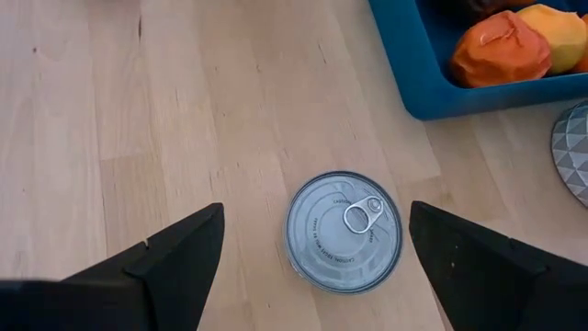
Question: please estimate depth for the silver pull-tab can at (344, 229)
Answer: Approx. 21.2 centimetres

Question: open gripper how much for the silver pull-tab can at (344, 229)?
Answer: Approx. 8.2 centimetres

